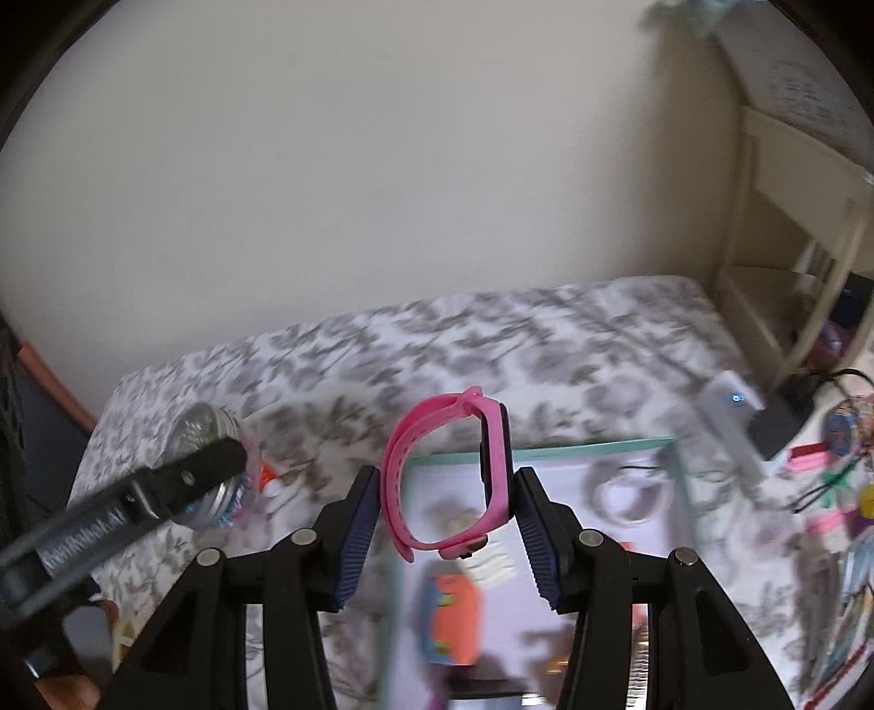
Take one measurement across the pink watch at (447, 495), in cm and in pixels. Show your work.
True size ≈ 6.2 cm
Opposite edges: (441, 394), (451, 559)
Size in pixels = sqrt((451 - 441)^2 + (559 - 394)^2) = 165 px
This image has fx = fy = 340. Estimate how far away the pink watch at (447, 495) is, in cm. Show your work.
Depth = focal length * true size / size in pixels = 340 * 6.2 / 165 = 12.8 cm
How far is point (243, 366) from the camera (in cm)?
45.4
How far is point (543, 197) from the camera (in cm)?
34.6
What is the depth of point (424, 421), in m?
0.13
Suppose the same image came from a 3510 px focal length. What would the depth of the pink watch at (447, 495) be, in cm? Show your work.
Depth = focal length * true size / size in pixels = 3510 * 6.2 / 165 = 131.9 cm
